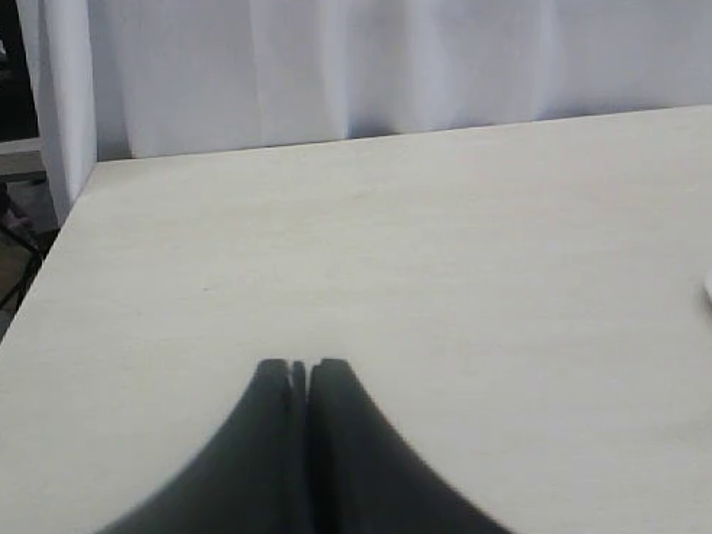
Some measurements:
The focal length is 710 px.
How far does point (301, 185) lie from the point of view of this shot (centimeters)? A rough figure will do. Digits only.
61
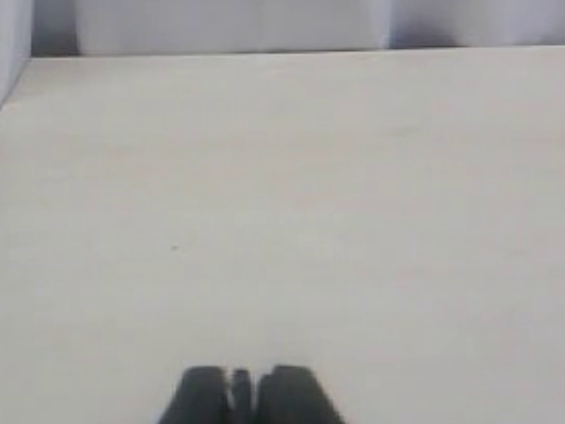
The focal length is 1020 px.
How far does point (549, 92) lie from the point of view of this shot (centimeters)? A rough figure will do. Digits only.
62
